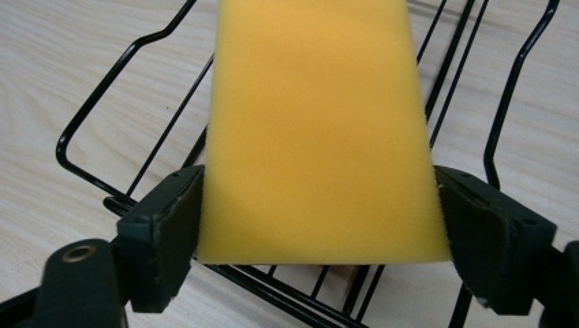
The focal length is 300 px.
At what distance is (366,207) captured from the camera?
82mm

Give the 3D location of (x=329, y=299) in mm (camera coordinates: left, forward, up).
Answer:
(-19, 136, -62)

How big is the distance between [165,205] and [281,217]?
0.099 feet

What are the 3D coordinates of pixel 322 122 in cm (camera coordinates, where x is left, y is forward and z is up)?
(-1.0, 8.7, 1.2)

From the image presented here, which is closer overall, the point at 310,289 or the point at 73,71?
the point at 310,289

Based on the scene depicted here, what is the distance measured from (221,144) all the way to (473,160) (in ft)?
0.428

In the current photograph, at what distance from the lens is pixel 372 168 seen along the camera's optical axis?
0.277 feet

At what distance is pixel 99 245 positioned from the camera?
0.062 m

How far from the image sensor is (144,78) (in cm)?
18.5

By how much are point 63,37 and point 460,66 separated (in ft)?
0.839

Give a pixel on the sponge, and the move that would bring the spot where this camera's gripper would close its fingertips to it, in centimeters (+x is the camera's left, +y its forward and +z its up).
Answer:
(314, 129), offset (0.1, -2.5, 1.9)

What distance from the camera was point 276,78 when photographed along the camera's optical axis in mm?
90

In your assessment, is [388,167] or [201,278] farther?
[201,278]

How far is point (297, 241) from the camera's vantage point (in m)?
0.080

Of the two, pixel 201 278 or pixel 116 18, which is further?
pixel 116 18

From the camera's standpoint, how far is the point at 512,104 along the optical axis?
0.517 ft

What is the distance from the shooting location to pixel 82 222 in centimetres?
16.0

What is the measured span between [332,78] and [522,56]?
8.6 cm
